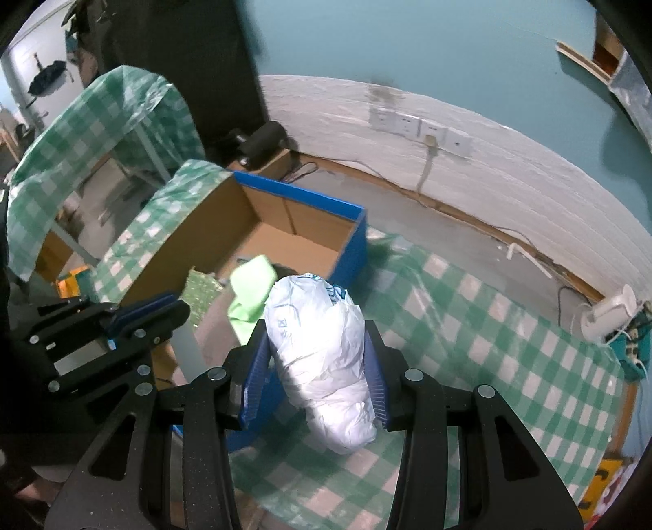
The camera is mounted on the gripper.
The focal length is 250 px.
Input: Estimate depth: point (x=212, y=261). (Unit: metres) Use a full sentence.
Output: The distance between the lens and point (x=212, y=261) is 0.39 metres.
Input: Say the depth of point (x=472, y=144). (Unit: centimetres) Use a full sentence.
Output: Point (x=472, y=144) has a depth from the camera of 59 centimetres.
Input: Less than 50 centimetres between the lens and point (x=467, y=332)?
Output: Yes
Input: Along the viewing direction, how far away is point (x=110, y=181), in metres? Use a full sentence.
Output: The depth of point (x=110, y=181) is 1.44 metres.
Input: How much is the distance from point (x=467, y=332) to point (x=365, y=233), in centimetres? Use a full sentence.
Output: As the crow flies, point (x=467, y=332) to point (x=365, y=233) is 20 centimetres.
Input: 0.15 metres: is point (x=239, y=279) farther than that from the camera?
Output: Yes
